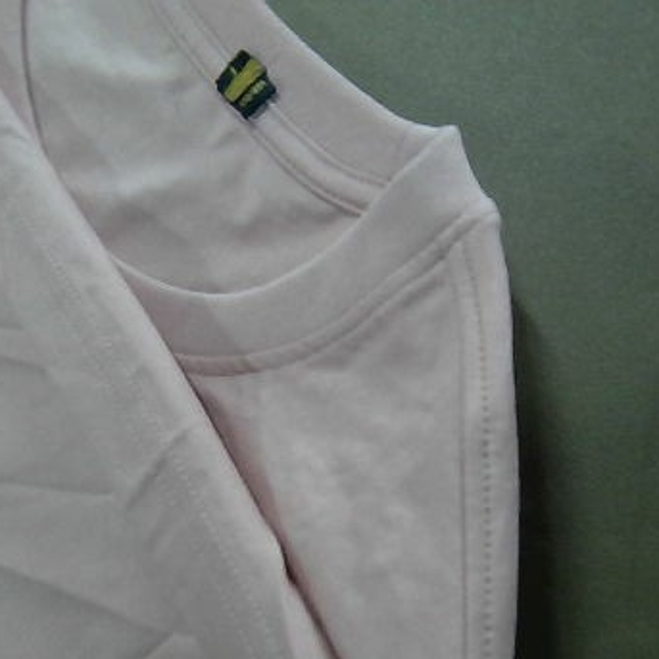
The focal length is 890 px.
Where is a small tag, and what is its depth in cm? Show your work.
Location: (244, 85)
Edge pixels: (228, 101), (263, 66)
Size in pixels = √((263 - 228)² + (101 - 66)²) = 49 px
True size ≈ 1.3 cm
Distance from the camera = focal length × true size / size in pixels = 890 × 1.3 / 49 = 23.6 cm
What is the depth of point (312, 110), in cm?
22.3
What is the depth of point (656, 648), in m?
0.192
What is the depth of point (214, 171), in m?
0.230
